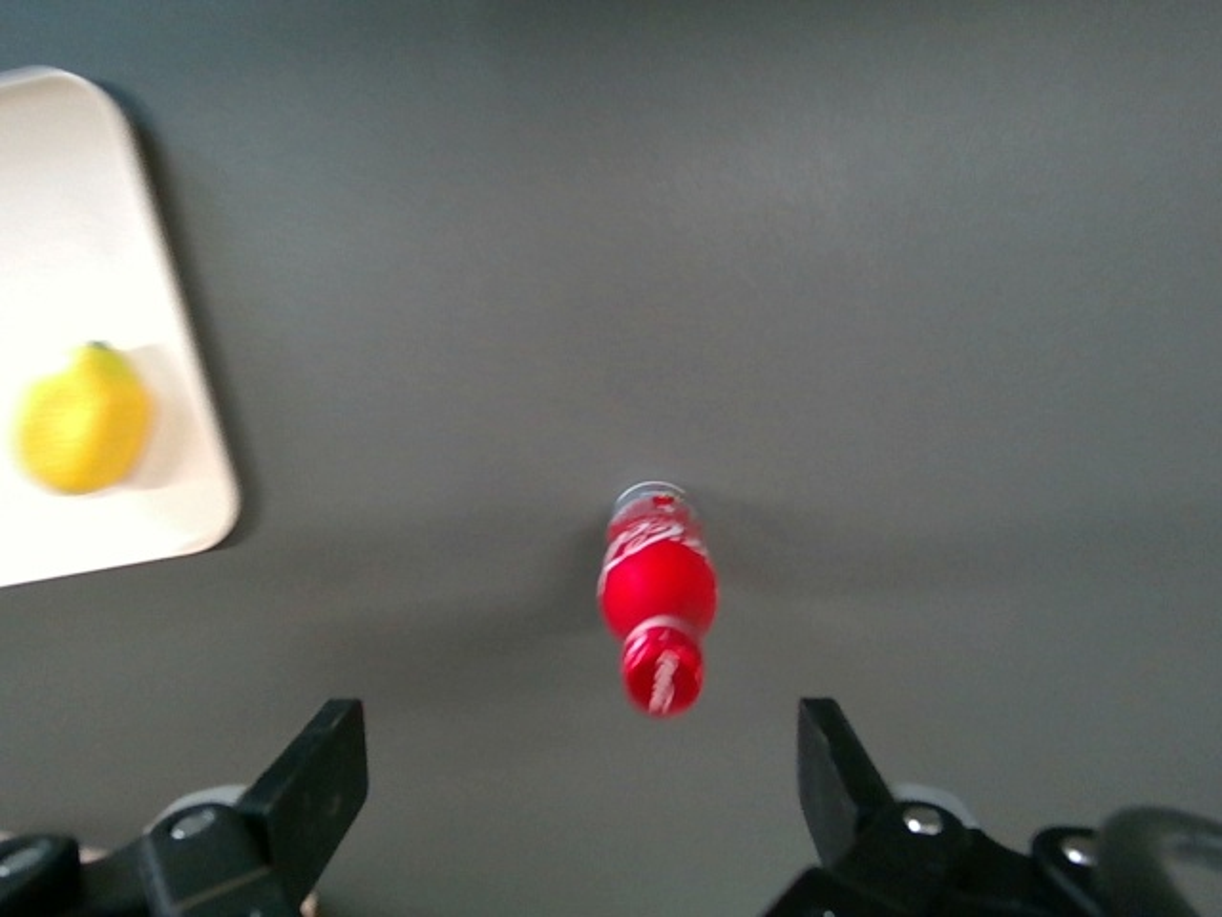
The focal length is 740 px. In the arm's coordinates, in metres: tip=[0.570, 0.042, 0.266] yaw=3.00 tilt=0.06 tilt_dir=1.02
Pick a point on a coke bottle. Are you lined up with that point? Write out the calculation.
Coke bottle: pixel (659, 581)
Going straight down, the gripper lands at: (615, 470)
Offset right in the image ~ 0.021 m
Offset up in the image ~ -0.016 m
Image right, in the arm's axes = (cos(yaw), sin(yaw)) = (cos(3.00), sin(3.00)) = (-0.990, 0.141)
Image up, in the arm's axes = (-sin(yaw), cos(yaw)) = (-0.141, -0.990)
Move = offset right * image right + offset up * image up = 0.021 * (-0.990, 0.141) + (-0.016) * (-0.141, -0.990) = (-0.019, 0.019) m
Target = tip + move = (0.570, 0.042) + (-0.019, 0.019) = (0.551, 0.061) m
Length of the move = sqrt((-0.019)**2 + 0.019**2) = 0.027 m
Lined up (within 0.02 m)? 0.027 >= 0.02, so no
